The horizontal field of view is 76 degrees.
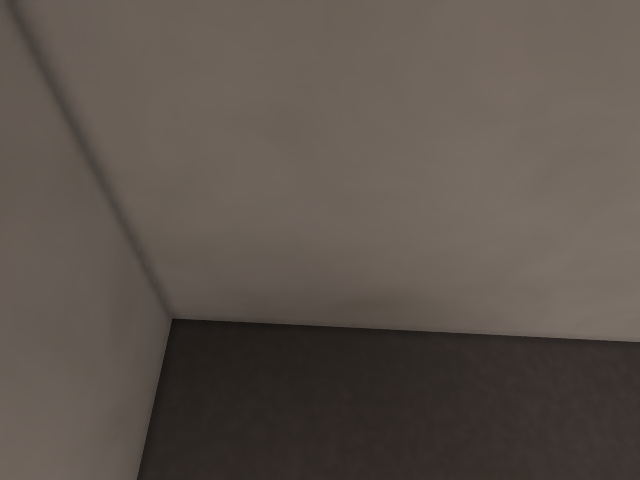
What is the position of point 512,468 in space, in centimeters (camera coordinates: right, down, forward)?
(68.1, 80.8, 144.6)

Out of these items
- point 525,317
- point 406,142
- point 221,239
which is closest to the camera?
point 406,142

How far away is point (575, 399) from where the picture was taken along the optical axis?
1.60 m

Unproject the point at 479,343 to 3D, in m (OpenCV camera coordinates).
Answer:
(0.659, 0.427, 1.690)

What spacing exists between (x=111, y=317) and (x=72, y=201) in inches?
13.89

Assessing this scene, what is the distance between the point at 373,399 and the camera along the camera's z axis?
1.52m

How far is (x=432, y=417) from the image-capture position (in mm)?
1511

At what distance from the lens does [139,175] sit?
0.91 metres

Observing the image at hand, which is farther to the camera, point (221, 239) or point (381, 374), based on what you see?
point (381, 374)

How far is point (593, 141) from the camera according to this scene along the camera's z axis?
809mm

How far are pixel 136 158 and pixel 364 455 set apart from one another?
120.2 centimetres

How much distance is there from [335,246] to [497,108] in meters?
0.55

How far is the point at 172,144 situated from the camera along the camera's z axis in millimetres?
829

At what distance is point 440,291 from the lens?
54.31 inches

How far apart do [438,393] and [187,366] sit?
3.121 ft

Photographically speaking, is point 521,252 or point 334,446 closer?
point 521,252

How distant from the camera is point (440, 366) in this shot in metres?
1.62

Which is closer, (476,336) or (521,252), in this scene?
(521,252)

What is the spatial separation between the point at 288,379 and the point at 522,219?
986mm

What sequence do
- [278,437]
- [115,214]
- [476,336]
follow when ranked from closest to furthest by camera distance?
[115,214] < [278,437] < [476,336]

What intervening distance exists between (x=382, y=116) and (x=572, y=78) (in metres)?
0.32

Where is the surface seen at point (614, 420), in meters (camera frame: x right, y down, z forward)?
(1.135, 0.696, 1.577)

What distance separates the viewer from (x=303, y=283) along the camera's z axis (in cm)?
134.1
